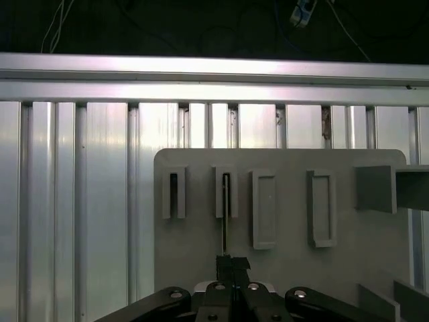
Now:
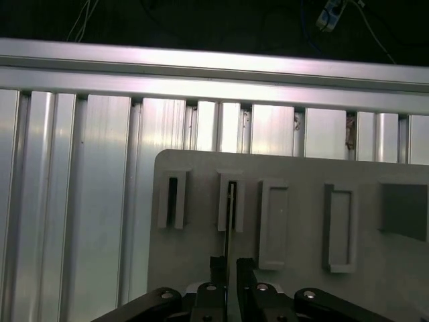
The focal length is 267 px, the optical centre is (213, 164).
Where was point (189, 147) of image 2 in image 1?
[183, 146]
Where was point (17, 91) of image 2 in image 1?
[19, 102]
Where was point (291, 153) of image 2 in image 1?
[275, 146]
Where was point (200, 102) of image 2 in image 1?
[191, 104]
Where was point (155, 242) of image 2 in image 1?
[159, 233]
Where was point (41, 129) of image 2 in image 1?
[44, 137]
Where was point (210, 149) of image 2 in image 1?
[203, 146]
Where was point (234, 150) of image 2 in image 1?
[225, 146]
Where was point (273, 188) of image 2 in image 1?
[261, 177]
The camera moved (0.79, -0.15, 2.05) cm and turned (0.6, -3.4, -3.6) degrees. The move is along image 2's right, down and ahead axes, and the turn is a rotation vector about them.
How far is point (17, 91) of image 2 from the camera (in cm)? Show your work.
In image 1: (19, 102)
Lens distortion: small
Corrected for the turn = (19, 102) rotated by (-0.6, 3.4, 3.6) degrees = (47, 96)
Disparity in x = 47 - 17 = 30 px
Pixels from centre = 47 - 213 = -166 px
Depth = (focal length * move right - pixels from centre * move ahead) / disparity = (267 * 0.79 - (-166) * 2.05) / 30 = (210.93 - (-340.3)) / 30 = 551.23 / 30 = 18.4 cm
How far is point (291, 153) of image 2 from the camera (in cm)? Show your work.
In image 1: (275, 146)
Lens distortion: small
Corrected for the turn = (275, 146) rotated by (-0.6, 3.4, 3.6) degrees = (293, 153)
Disparity in x = 293 - 291 = 2 px, too small to triangulate
Depth: about 19.4 cm
